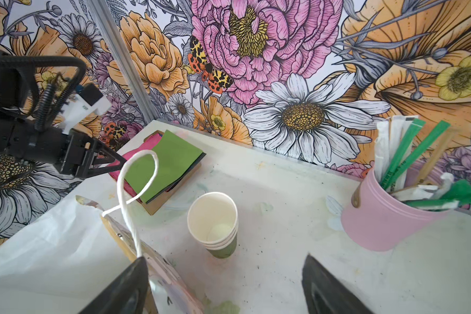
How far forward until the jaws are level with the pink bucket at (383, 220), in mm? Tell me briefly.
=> 162 mm in the pointing direction.
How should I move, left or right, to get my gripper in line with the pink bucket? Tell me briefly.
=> Right!
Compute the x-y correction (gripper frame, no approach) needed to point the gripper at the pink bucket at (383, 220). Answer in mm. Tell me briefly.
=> Move 271 mm to the right and 125 mm down.
